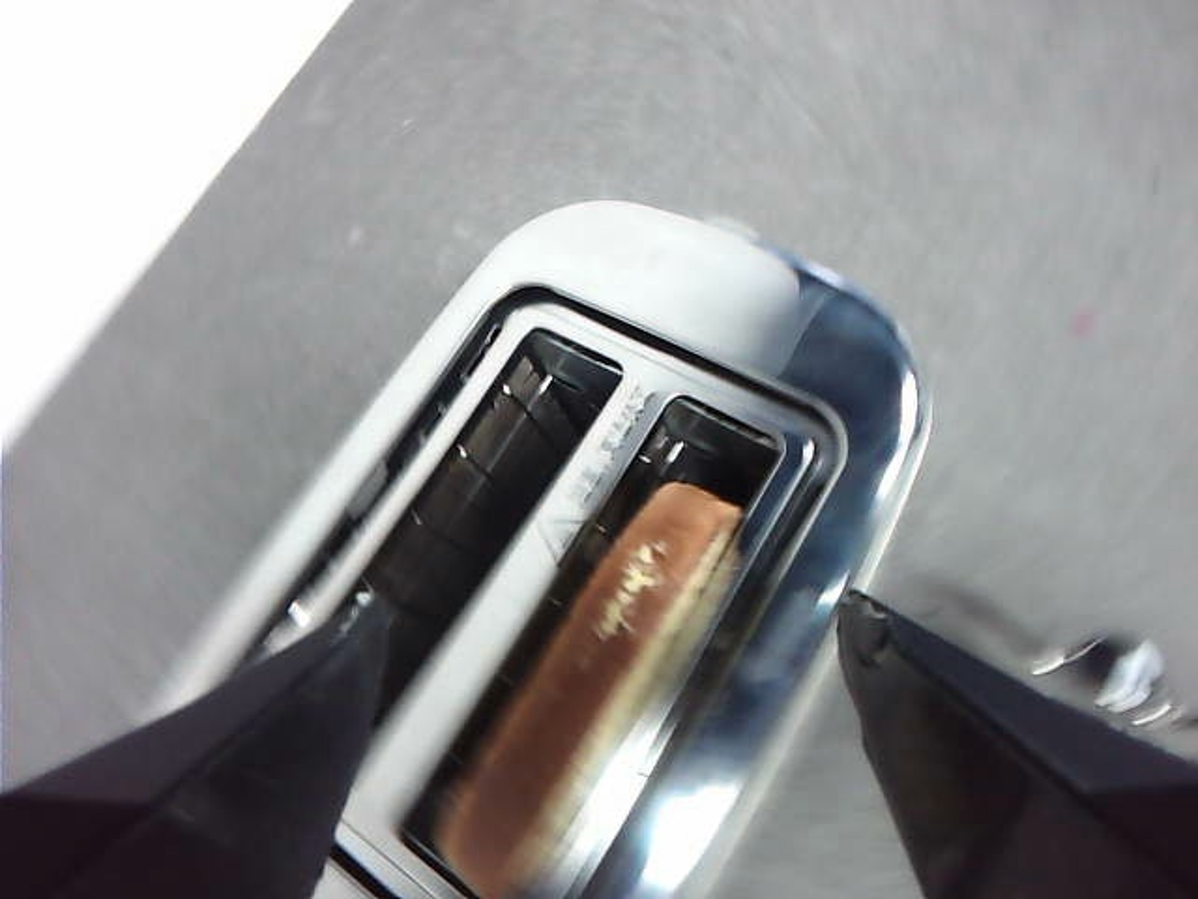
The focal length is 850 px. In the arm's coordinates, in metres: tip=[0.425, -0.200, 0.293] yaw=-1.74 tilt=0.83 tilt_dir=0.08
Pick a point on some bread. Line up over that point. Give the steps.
Bread: pixel (609, 673)
Where the gripper would land: (710, 707)
Offset right in the image ~ -0.013 m
Offset up in the image ~ 0.001 m
Image right, in the arm's axes = (cos(yaw), sin(yaw)) = (cos(-1.74), sin(-1.74)) = (-0.168, -0.986)
Image up, in the arm's axes = (-sin(yaw), cos(yaw)) = (0.986, -0.168)
Move = offset right * image right + offset up * image up = -0.013 * (-0.168, -0.986) + 0.001 * (0.986, -0.168) = (0.003, 0.013) m
New position = tip + move = (0.425, -0.200) + (0.003, 0.013) = (0.428, -0.187) m
Distance to move = sqrt(0.003**2 + 0.013**2) = 0.013 m
Already lined up (within 0.02 m)? 0.013 < 0.02, so yes
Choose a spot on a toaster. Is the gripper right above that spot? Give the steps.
Toaster: pixel (657, 281)
Where the gripper would land: (710, 707)
Offset right in the image ~ -0.009 m
Offset up in the image ~ 0.129 m
Image right, in the arm's axes = (cos(yaw), sin(yaw)) = (cos(-1.74), sin(-1.74)) = (-0.168, -0.986)
Image up, in the arm's axes = (-sin(yaw), cos(yaw)) = (0.986, -0.168)
Move = offset right * image right + offset up * image up = -0.009 * (-0.168, -0.986) + 0.129 * (0.986, -0.168) = (0.129, -0.013) m
New position = tip + move = (0.425, -0.200) + (0.129, -0.013) = (0.554, -0.213) m
Distance to move = sqrt(0.129**2 + (-0.013)**2) = 0.130 m
Lined up (within 0.02 m)? 0.130 >= 0.02, so no
